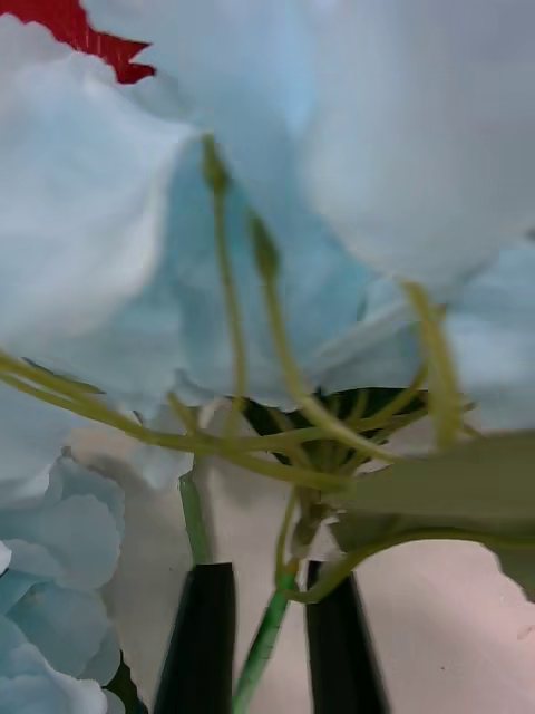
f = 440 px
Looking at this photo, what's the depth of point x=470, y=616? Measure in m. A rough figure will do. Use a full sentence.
Point x=470, y=616 lies at roughly 0.12 m from the camera.
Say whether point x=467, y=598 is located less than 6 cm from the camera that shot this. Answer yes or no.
no
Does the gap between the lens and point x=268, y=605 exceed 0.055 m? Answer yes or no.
yes
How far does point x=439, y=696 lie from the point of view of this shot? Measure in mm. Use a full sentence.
Relative to the camera, point x=439, y=696 sits at a depth of 118 mm.
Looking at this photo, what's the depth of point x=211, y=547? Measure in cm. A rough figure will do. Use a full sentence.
The distance between the lens and point x=211, y=547 is 14 cm.
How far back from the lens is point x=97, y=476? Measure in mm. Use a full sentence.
From the viewpoint of this photo, point x=97, y=476 is 154 mm away.
